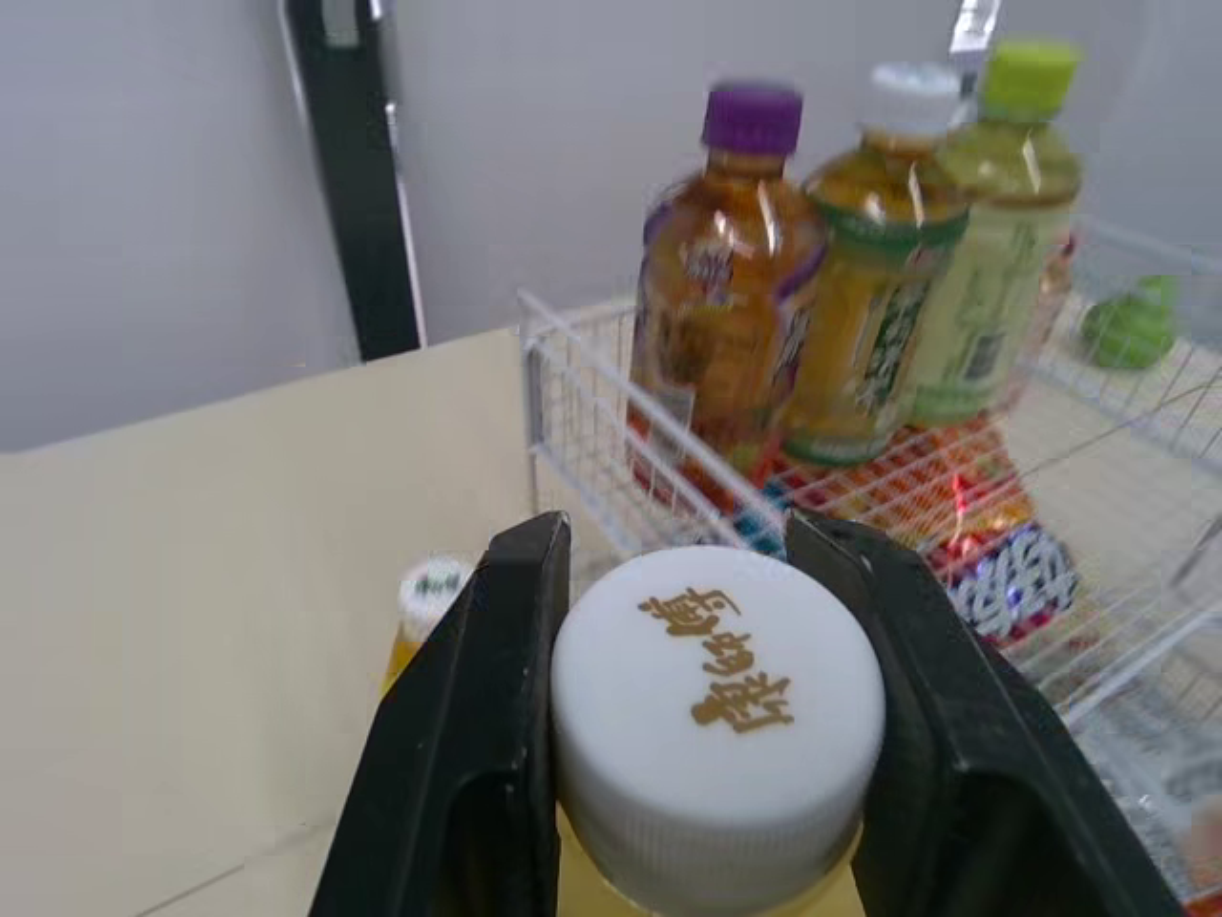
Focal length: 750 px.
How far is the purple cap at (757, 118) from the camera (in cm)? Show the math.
Real span ≈ 2.8 cm
Edges: (705, 118), (799, 118)
Apparent span = 799 - 705 = 94 px
Depth = focal length × real span / apparent span = 750 × 2.8 / 94 = 22.3 cm
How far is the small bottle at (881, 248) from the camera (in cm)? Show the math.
Real span ≈ 14.2 cm
Edges: (862, 461), (898, 63)
Apparent span = √((898 - 862)² + (461 - 63)²) = 400 px
Depth = focal length × real span / apparent span = 750 × 14.2 / 400 = 26.6 cm
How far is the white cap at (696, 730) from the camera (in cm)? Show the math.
Real span ≈ 2.9 cm
Edges: (556, 730), (881, 730)
Apparent span = 881 - 556 = 325 px
Depth = focal length × real span / apparent span = 750 × 2.9 / 325 = 6.7 cm
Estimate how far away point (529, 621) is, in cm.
7.0
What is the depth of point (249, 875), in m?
0.34
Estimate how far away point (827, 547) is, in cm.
8.6
